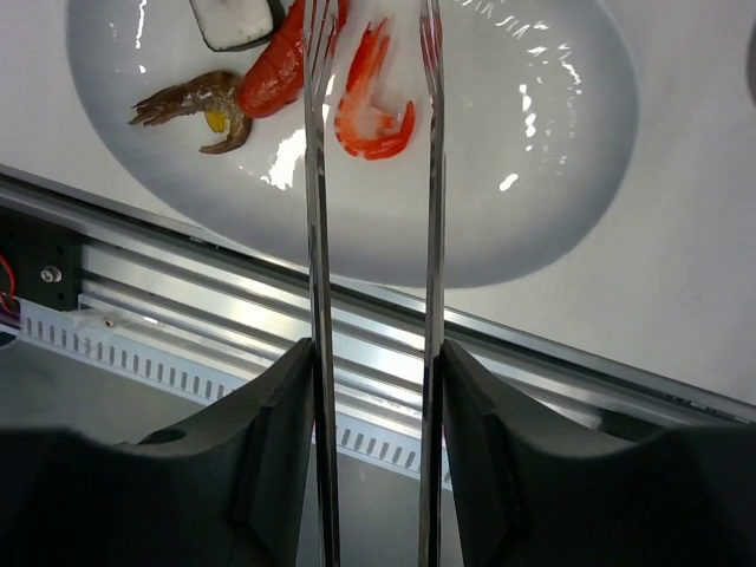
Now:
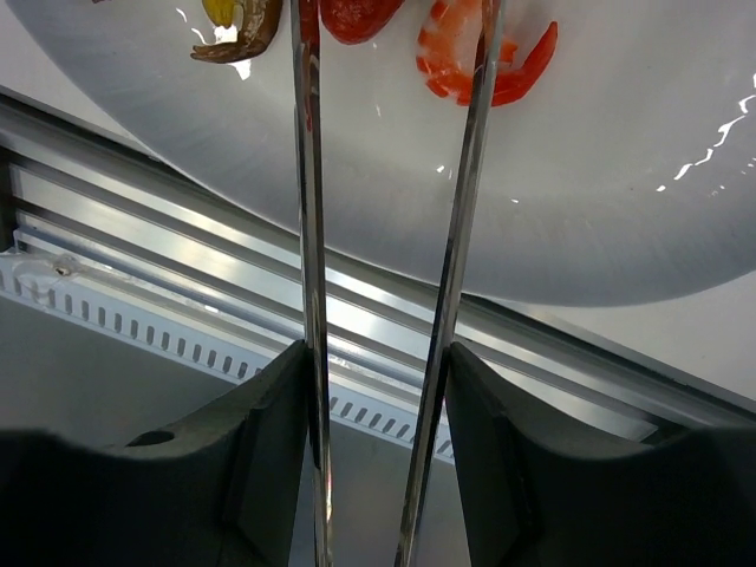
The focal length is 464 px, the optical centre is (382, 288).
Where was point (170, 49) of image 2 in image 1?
[188, 149]
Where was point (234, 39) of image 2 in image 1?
[225, 139]
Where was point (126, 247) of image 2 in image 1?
[157, 299]
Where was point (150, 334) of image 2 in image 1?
[172, 375]
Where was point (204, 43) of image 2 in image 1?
[208, 143]
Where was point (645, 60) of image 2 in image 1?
[475, 117]
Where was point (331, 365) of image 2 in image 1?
hidden
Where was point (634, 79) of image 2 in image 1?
[473, 129]
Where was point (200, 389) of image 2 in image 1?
hidden
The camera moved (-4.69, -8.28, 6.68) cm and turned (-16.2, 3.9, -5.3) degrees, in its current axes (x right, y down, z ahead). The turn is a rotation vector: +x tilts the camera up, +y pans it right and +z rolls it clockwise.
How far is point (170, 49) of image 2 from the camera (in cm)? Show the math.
In image 1: (188, 149)
Lens distortion: small
Without the rotation = (188, 149) rotated by (16.2, -3.9, 5.3) degrees = (140, -44)
Disparity in y = -44 − 49 = -93 px
Pixels from centre = -44 − 288 = -332 px
Depth = (focal length × move down − pixels from centre × move ahead) ÷ disparity = (464 × (-8.28) − (-332) × 6.68) ÷ (-93) = (-3841.92 − (-2217.76)) ÷ (-93) = -1624.16 ÷ (-93) = 17.5 cm
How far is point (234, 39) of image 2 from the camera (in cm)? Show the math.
In image 1: (225, 139)
Lens distortion: small
Without the rotation = (225, 139) rotated by (16.2, -3.9, 5.3) degrees = (185, -51)
Disparity in y = -51 − 39 = -90 px
Pixels from centre = -51 − 288 = -339 px
Depth = (focal length × move down − pixels from centre × move ahead) ÷ disparity = (464 × (-8.28) − (-339) × 6.68) ÷ (-90) = (-3841.92 − (-2264.52)) ÷ (-90) = -1577.4 ÷ (-90) = 17.5 cm
